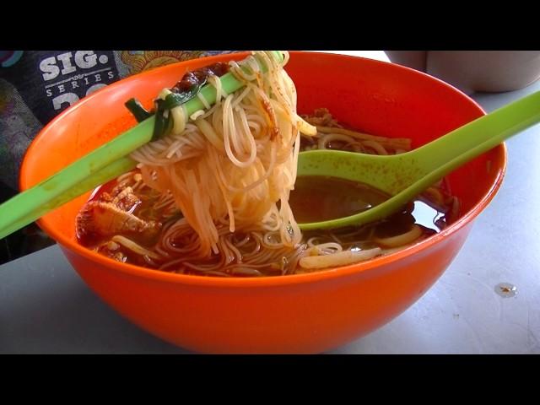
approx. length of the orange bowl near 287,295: 188 mm
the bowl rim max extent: 185 mm
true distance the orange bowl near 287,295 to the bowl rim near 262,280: 14 mm
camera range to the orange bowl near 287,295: 334 mm
